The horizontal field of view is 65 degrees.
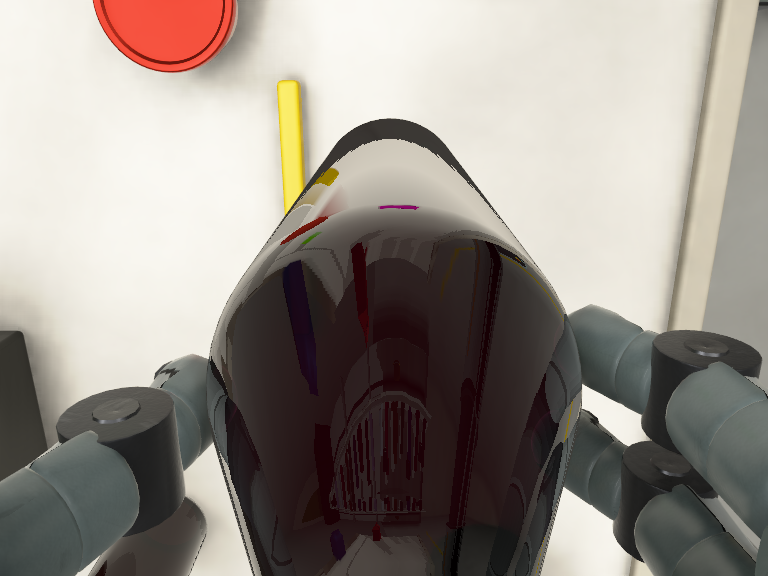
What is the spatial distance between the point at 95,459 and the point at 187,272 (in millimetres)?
427

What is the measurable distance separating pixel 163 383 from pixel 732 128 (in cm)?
46.3

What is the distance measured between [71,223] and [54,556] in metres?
0.465

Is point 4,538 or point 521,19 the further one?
point 521,19

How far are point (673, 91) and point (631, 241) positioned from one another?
116 millimetres

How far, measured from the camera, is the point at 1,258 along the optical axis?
49.8cm

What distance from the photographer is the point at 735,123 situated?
441 millimetres

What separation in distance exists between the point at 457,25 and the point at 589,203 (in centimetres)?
16.9

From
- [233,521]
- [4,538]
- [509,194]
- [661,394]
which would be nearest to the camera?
[4,538]

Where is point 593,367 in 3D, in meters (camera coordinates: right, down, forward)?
(0.038, 0.015, 0.111)

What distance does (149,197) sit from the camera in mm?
480

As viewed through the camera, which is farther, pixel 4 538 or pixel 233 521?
pixel 233 521

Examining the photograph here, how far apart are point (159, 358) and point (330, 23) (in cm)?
31.0

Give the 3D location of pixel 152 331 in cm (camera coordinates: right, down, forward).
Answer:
(-19.8, 3.7, 51.7)

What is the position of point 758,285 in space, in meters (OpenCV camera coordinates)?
(0.812, -0.005, 1.309)

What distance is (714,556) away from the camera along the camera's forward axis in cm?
8.8

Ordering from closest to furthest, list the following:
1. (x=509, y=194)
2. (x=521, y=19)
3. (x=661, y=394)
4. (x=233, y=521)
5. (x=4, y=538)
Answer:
(x=4, y=538) → (x=661, y=394) → (x=521, y=19) → (x=509, y=194) → (x=233, y=521)

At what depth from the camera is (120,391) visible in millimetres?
109

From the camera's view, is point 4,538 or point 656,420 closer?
point 4,538

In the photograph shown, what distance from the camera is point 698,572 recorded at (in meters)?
0.088

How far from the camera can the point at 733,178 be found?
4.056ft

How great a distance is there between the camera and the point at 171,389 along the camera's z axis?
4.38 inches

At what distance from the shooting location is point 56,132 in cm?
46.5
